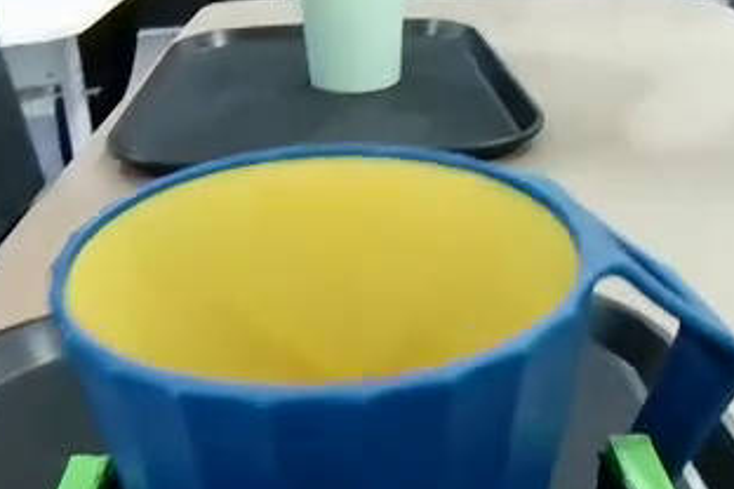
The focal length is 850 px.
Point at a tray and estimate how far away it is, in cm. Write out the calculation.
Location: (229, 92)
Endpoints: (130, 104), (518, 85)
Span in pixels = √((518 − 130)² + (104 − 85)²) = 388 px
Physical span ≈ 26.5 cm
Distance = focal length × physical span ÷ span in pixels = 850 × 26.5 ÷ 388 = 58.1 cm
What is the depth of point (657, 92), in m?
0.579
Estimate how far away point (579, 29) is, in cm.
76.1
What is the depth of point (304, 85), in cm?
60.7
